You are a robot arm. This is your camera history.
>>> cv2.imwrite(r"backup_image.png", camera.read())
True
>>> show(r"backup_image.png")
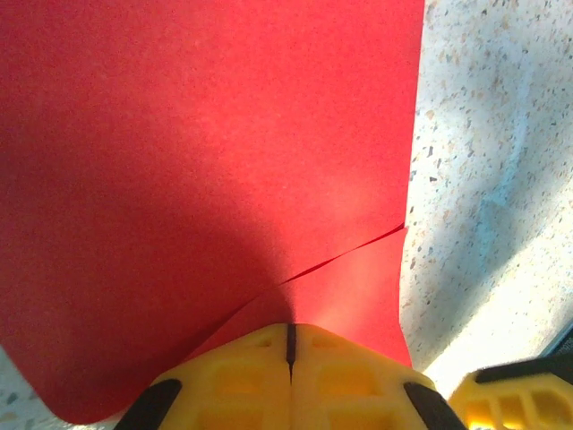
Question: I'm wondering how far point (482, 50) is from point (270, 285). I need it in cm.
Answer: Somewhere around 9.2 cm.

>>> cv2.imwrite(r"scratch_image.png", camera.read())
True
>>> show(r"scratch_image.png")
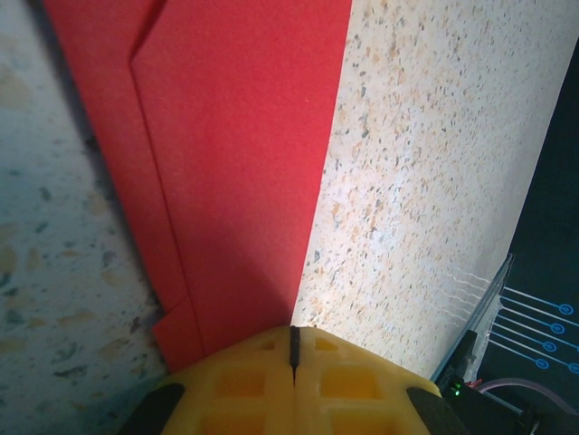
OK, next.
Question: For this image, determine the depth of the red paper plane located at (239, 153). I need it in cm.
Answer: Roughly 6.3 cm from the viewpoint.

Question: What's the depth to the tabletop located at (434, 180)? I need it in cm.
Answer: 15.5 cm from the camera.

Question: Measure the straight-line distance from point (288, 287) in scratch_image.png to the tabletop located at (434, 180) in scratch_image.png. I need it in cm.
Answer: My estimate is 9.9 cm.

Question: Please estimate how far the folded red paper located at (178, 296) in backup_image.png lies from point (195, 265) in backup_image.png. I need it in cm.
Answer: Around 0.7 cm.

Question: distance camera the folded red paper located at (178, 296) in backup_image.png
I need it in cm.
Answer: Around 7.1 cm.

